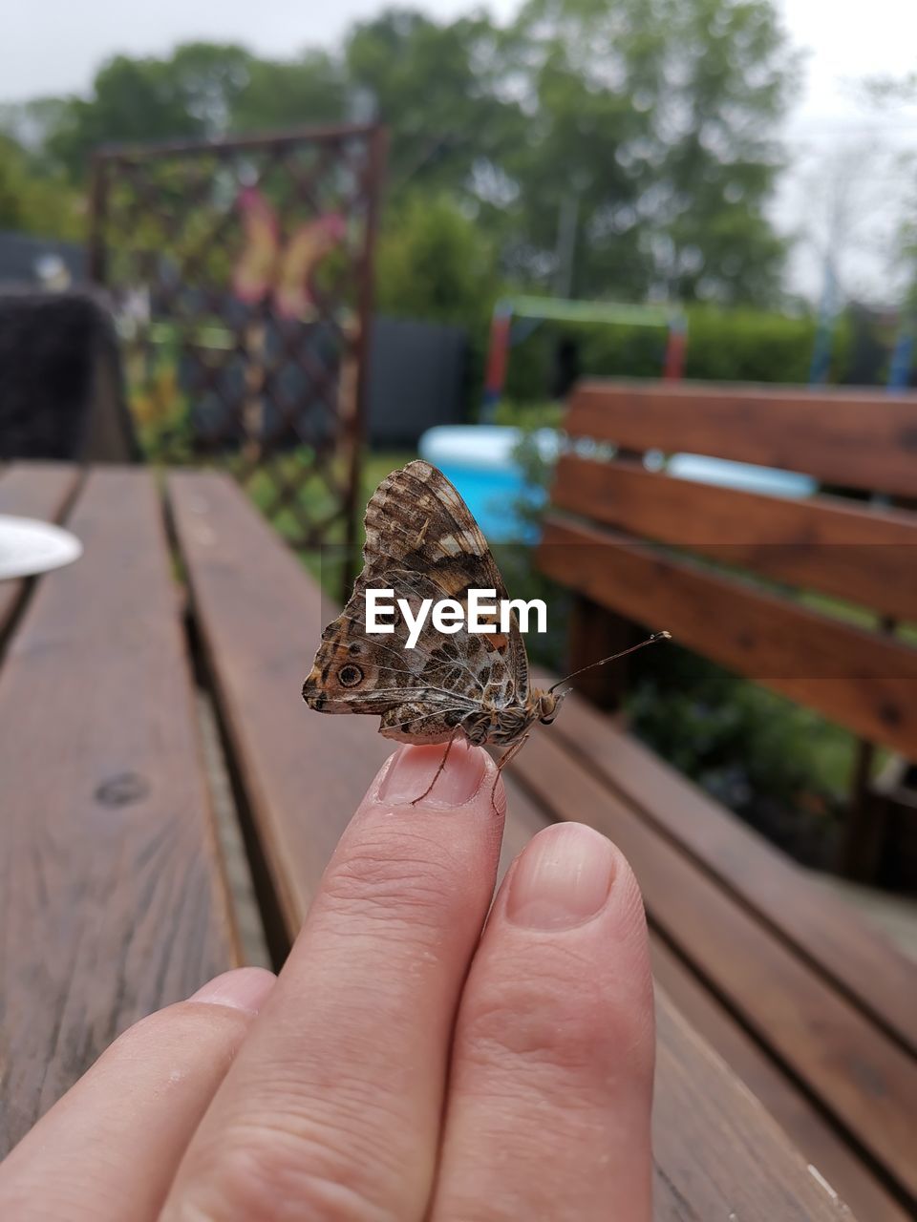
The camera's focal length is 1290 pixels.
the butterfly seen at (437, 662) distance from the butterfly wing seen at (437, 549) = 13 millimeters
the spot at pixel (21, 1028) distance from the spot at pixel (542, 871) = 68 millimeters
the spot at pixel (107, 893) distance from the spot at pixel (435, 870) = 52 millimeters
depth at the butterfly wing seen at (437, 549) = 144 millimeters
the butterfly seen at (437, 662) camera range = 142 millimeters
